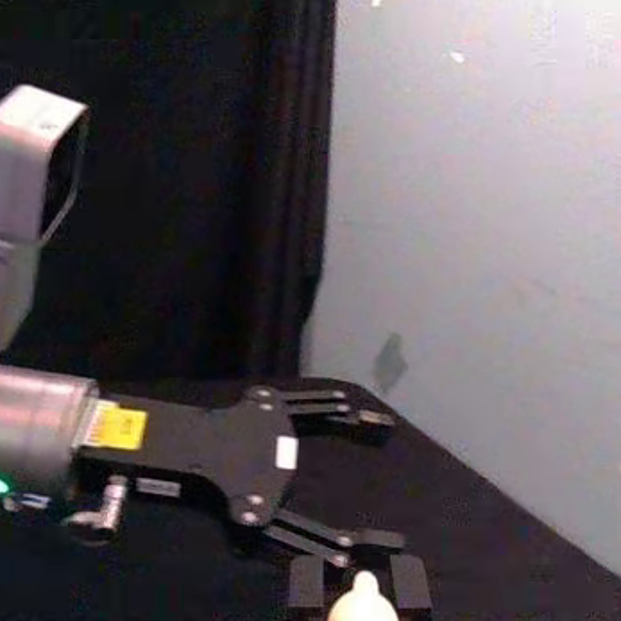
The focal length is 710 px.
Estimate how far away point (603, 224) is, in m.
0.518
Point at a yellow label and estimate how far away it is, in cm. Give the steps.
Pixel: (119, 426)
Edges: (94, 422), (142, 436)
Apparent size = sqrt((142 - 94)**2 + (436 - 422)**2) = 50 px
Physical size ~ 2.3 cm
Distance from the camera = focal length * physical size / apparent size = 710 * 2.3 / 50 = 32.7 cm
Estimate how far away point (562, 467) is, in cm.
56.4
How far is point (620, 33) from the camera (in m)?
0.498
